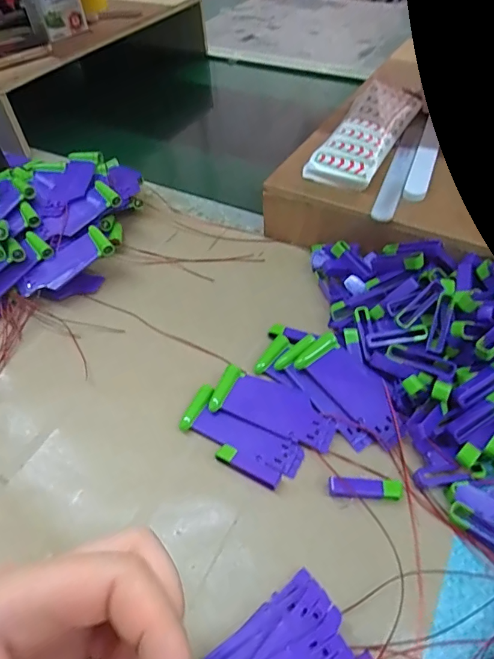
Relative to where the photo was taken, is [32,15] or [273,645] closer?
[273,645]

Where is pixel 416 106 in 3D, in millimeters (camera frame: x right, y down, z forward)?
(188, -248, 489)

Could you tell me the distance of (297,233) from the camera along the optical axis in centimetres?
44.0

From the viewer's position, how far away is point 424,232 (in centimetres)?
36.2

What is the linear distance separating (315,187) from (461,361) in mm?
205

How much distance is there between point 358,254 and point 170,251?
0.187m

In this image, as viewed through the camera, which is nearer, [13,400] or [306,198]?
[13,400]

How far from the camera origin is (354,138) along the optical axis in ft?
1.372

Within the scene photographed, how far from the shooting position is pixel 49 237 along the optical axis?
0.424 metres

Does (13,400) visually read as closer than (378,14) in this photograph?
Yes

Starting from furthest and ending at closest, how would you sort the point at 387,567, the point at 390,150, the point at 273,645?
the point at 390,150, the point at 387,567, the point at 273,645

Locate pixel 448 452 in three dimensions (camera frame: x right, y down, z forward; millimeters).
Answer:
(133, 81, 290)

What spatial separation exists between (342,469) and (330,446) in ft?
0.055

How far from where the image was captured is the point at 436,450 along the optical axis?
0.290m

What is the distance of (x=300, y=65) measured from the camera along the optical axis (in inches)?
30.12

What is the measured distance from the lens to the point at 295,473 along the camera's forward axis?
29.6 centimetres

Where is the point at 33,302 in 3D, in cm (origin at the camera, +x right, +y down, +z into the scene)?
(-19.5, -2.5, 40.3)

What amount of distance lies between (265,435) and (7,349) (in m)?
0.236

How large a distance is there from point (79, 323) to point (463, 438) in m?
0.315

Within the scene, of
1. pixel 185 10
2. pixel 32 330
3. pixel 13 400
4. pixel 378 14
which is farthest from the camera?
pixel 378 14

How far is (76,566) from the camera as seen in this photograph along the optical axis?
0.140 metres

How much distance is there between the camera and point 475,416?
287 mm

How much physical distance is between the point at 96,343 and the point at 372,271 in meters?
0.248
